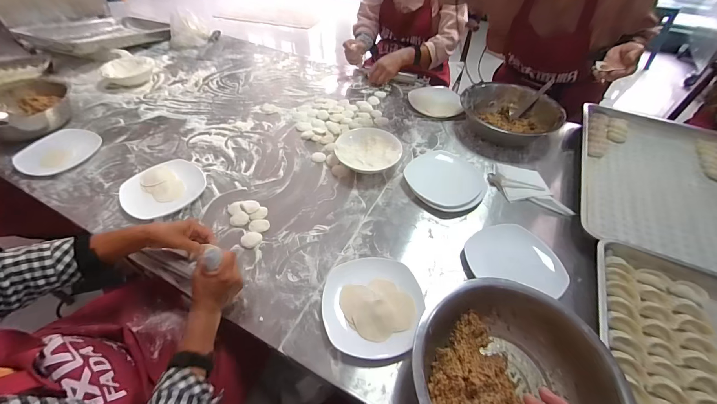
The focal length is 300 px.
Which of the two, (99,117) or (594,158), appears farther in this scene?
(99,117)

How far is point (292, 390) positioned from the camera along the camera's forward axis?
0.871 meters

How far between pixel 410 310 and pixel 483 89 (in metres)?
0.735

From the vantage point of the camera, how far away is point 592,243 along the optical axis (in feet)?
2.031

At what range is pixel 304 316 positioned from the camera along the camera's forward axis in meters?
0.549

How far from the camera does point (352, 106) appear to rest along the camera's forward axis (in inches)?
39.43

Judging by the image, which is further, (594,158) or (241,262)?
(594,158)

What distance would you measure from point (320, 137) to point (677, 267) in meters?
0.854

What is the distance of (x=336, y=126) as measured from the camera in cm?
92.4

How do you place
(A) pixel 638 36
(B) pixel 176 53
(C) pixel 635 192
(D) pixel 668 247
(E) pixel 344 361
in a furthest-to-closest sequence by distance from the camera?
(B) pixel 176 53, (A) pixel 638 36, (C) pixel 635 192, (D) pixel 668 247, (E) pixel 344 361

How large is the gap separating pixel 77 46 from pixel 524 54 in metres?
1.544

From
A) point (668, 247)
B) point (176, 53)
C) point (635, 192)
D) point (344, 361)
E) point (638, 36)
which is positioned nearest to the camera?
point (344, 361)

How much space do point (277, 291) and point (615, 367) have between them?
543 millimetres

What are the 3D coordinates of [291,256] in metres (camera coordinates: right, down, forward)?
(-0.138, 0.114, 0.626)

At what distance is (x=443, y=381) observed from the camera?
16.99 inches

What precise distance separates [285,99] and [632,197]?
3.398 feet

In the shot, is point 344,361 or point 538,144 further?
point 538,144

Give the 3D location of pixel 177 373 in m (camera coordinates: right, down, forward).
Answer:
(-0.256, 0.241, 0.426)

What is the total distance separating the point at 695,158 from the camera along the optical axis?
915mm

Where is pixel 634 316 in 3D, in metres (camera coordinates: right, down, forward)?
(0.492, 0.204, 0.539)

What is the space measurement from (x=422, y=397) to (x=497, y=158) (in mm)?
667

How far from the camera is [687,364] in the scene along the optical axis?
1.606ft

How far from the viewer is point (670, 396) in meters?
0.462
